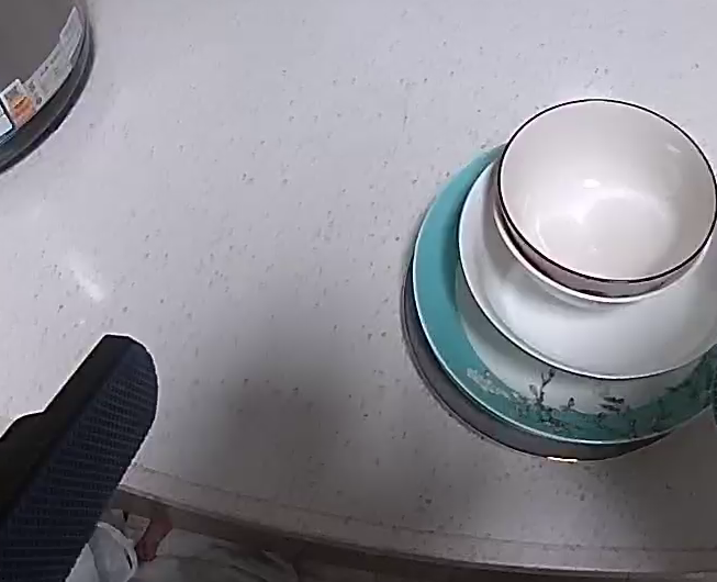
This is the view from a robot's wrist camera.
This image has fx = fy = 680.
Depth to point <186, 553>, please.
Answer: 116.3 cm
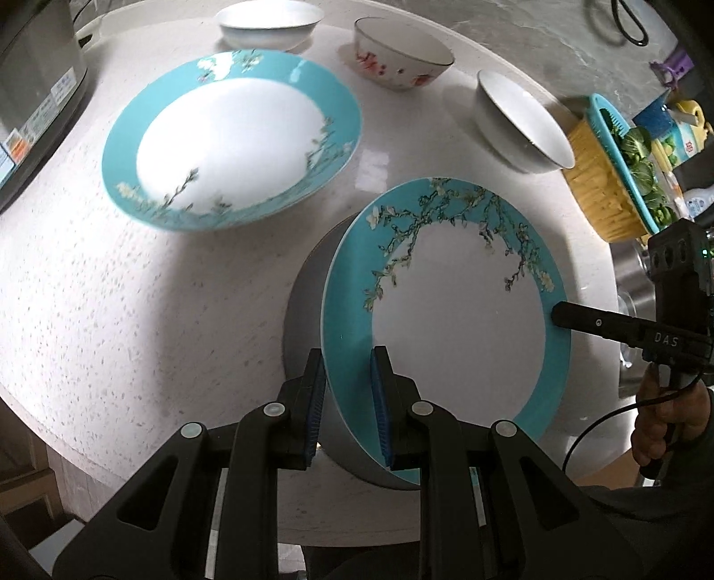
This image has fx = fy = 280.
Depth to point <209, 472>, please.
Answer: 5.4 cm
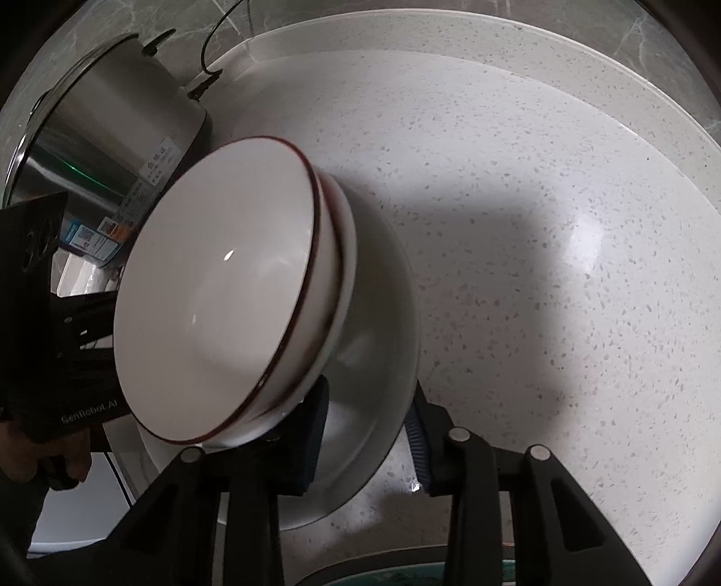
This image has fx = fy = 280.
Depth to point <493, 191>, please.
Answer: 14.4 cm
